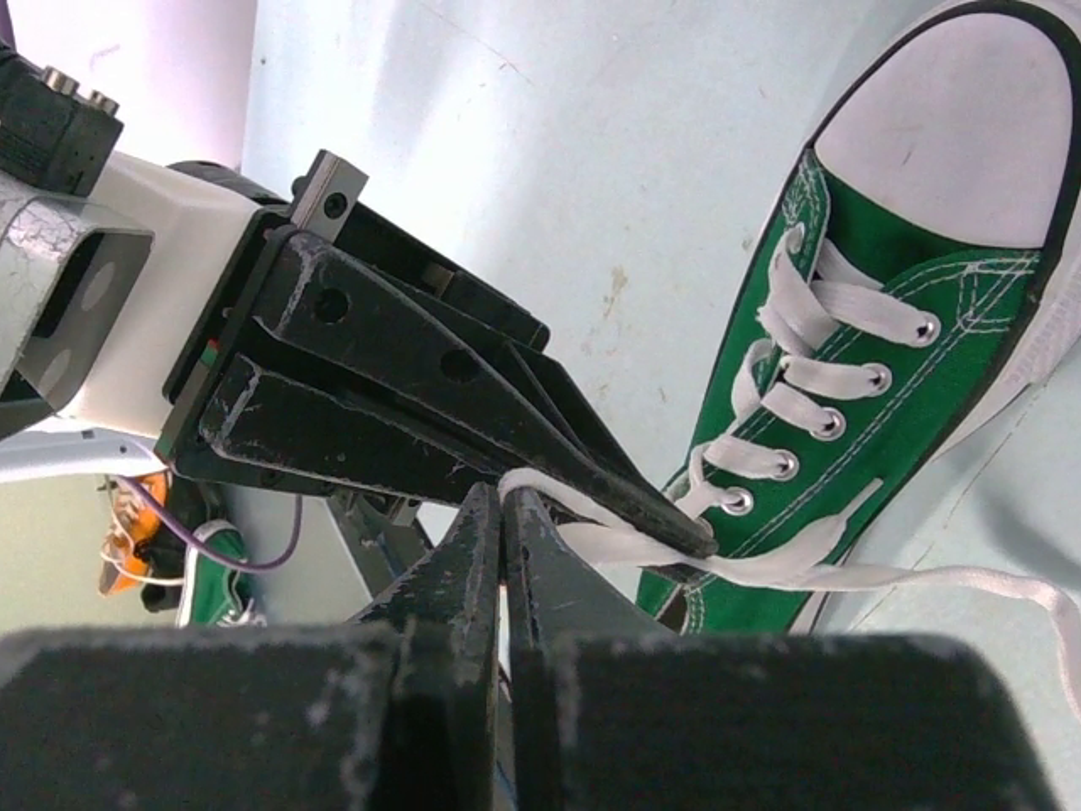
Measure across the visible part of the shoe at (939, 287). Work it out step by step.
Actual size: about 8.8 cm
Opposite edges: (776, 209), (1067, 349)
Size in the image = sqrt((1067 - 776)^2 + (349 - 209)^2) = 323 px
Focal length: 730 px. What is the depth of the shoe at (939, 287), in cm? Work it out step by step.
Depth = focal length * actual size / size in the image = 730 * 8.8 / 323 = 19.9 cm
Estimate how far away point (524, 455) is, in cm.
17.3
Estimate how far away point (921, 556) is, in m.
0.242
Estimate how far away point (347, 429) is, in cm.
16.4
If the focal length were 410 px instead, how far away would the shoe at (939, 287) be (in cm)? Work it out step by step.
Depth = focal length * actual size / size in the image = 410 * 8.8 / 323 = 11.2 cm
